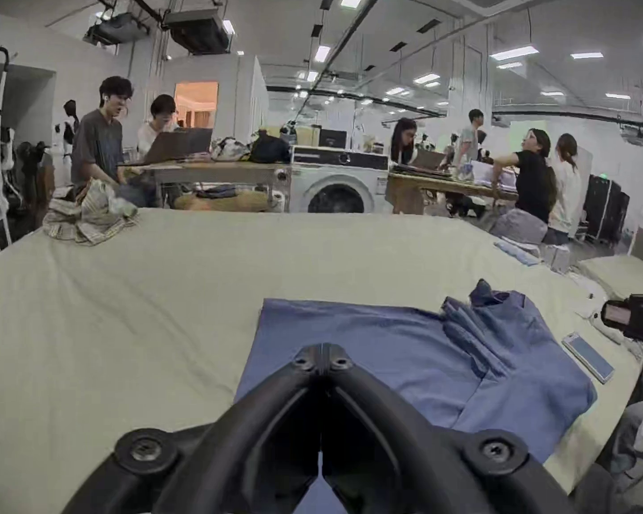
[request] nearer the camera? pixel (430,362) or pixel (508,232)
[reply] Pixel (430,362).
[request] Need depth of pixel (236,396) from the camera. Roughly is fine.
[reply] Approx. 266 mm.
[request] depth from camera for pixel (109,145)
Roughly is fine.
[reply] Approx. 1133 mm.
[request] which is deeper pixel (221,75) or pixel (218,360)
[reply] Pixel (221,75).
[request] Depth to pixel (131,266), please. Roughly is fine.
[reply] Approx. 486 mm.
